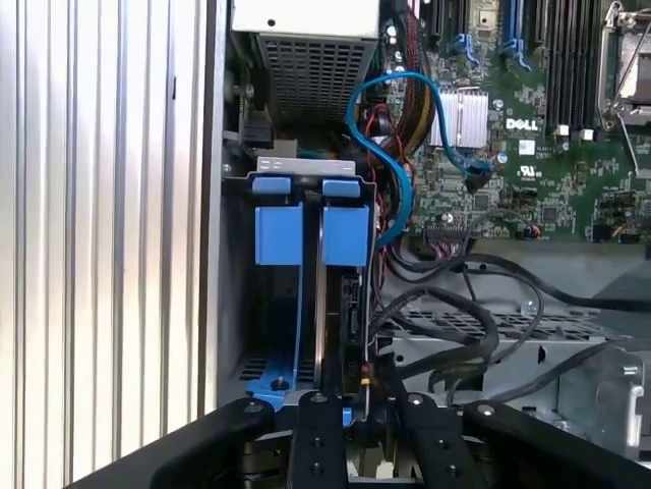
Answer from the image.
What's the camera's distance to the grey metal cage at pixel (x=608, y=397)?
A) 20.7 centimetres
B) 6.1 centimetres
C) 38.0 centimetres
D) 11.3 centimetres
A)

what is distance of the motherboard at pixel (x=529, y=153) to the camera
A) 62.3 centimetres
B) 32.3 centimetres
B)

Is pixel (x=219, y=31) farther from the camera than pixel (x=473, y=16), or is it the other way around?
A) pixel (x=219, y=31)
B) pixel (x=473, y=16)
B)

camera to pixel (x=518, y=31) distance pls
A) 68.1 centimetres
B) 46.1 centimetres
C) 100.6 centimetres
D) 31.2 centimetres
D)

